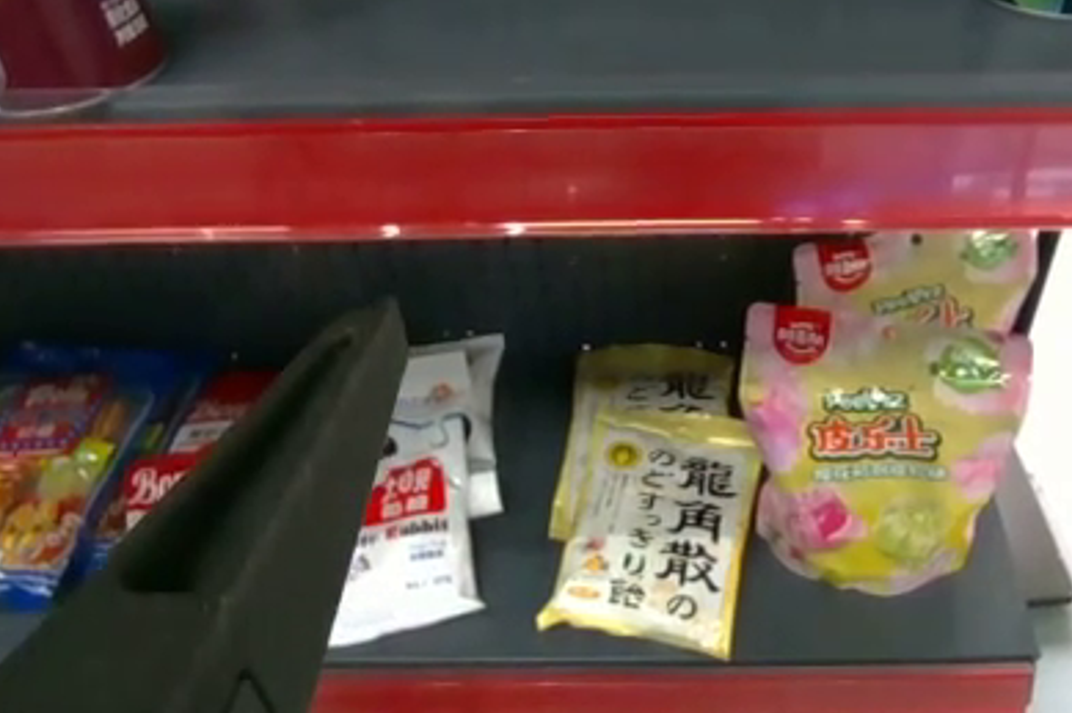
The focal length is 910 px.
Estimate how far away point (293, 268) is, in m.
0.762
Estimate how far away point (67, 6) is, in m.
0.293
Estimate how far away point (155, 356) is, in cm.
77.5
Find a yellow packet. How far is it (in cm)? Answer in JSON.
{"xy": [654, 551], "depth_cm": 63.8}
